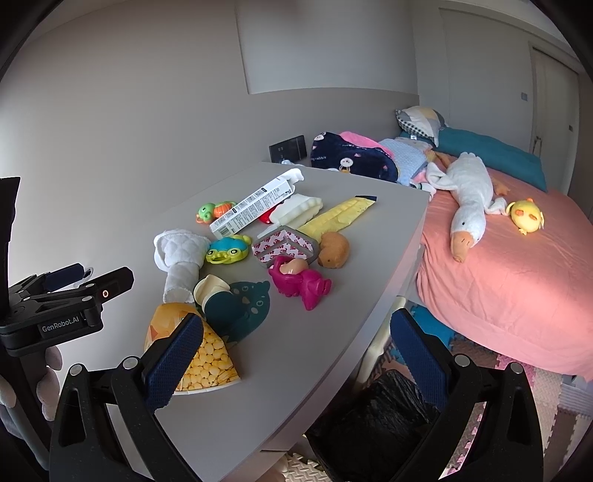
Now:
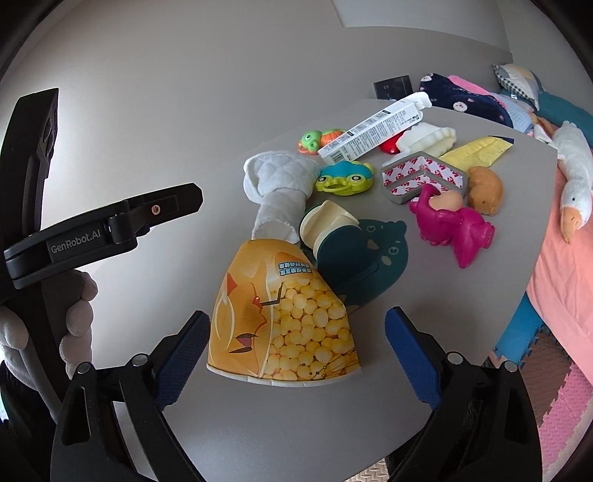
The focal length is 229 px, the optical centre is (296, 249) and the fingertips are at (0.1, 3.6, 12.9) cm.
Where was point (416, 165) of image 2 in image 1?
[280, 236]
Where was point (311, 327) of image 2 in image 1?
[204, 354]
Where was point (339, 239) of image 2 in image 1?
[216, 301]
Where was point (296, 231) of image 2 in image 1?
[192, 294]
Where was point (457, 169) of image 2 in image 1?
[310, 237]
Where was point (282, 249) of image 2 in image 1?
[183, 309]
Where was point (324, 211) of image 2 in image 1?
[206, 283]
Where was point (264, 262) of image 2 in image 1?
[172, 317]
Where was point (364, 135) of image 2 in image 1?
[244, 212]
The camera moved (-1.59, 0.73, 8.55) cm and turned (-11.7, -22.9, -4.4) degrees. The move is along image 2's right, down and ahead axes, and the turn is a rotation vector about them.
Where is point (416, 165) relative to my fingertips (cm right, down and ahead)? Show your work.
Match in image 1: (280, 236)
Lens distortion: too large to triangulate
Depth ≈ 18.4 cm
Right of the camera ≈ 11.4 cm
Down from the camera ≈ -8.0 cm
Offset = (right, down, depth) - fingertips = (11.4, -8.0, 18.4) - (0.1, 3.6, 12.9) = (11.3, -11.6, 5.5) cm
If I closed now, would that point be between the fingertips? no
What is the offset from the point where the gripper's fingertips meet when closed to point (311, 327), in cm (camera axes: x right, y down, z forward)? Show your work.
Match in image 1: (204, 354)
Lens distortion: too large to triangulate
Depth ≈ 11.2 cm
Right of the camera ≈ 0.8 cm
Down from the camera ≈ 4.0 cm
Offset = (right, down, depth) - fingertips = (0.8, 4.0, 11.2) - (0.1, 3.6, 12.9) = (0.7, 0.4, -1.7) cm
If I closed now, would that point be between the fingertips? yes
